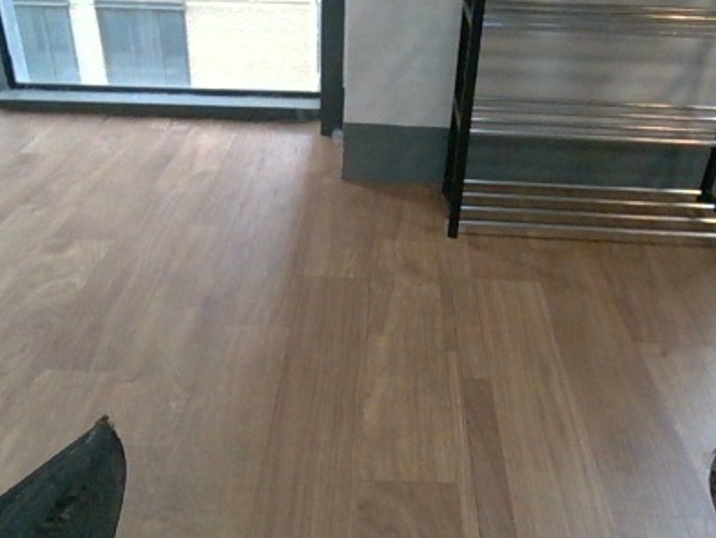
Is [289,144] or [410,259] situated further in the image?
[289,144]

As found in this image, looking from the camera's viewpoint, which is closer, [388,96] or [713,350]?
[713,350]

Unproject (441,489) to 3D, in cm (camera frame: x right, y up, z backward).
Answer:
(8.5, -22.5, -72.9)

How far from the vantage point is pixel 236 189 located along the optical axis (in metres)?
1.389

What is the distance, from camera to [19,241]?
1.192 metres

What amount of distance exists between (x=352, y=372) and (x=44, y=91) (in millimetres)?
1383

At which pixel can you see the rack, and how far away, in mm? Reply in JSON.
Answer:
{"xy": [470, 55], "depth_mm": 1143}

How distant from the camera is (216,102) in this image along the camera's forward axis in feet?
5.854

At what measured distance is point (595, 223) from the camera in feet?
4.146

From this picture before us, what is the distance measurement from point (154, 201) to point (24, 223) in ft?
0.746

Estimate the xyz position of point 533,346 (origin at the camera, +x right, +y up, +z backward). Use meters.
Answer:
(0.229, -0.102, -0.943)

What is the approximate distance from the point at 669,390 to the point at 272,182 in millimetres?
833

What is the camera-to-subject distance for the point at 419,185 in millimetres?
1406

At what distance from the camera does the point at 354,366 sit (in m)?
0.902

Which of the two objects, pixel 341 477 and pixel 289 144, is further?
pixel 289 144

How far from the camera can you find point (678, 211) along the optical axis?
131.4 centimetres

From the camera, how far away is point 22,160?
1.518 m

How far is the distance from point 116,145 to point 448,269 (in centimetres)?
86.9
